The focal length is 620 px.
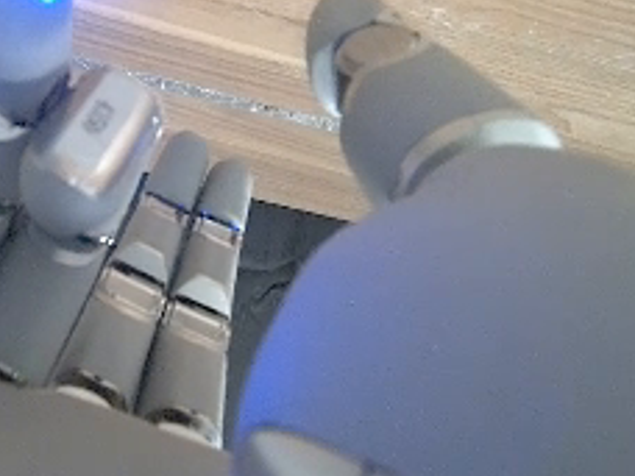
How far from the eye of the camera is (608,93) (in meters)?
0.37

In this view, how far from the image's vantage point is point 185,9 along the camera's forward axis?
31.4cm

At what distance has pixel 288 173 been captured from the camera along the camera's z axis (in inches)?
23.27

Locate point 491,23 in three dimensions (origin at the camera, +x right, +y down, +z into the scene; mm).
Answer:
(71, -89, 314)

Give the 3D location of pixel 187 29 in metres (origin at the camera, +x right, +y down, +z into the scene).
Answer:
(-0.071, -0.106, 0.334)

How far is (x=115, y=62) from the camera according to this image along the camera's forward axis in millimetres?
381

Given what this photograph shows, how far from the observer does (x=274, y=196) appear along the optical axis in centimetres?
67.2

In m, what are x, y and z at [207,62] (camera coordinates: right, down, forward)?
(-0.067, -0.098, 0.370)

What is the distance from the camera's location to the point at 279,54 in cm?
35.7

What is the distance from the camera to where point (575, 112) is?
1.317 feet

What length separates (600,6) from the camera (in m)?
0.30

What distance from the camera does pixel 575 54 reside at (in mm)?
338
